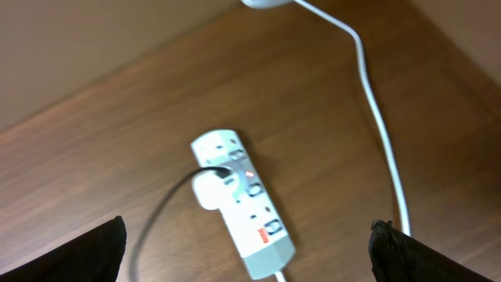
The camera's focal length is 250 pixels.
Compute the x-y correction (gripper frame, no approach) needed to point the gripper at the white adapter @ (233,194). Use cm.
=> left by 1.9, then down by 12.2
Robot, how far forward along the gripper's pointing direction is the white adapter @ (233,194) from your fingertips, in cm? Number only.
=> 18.8
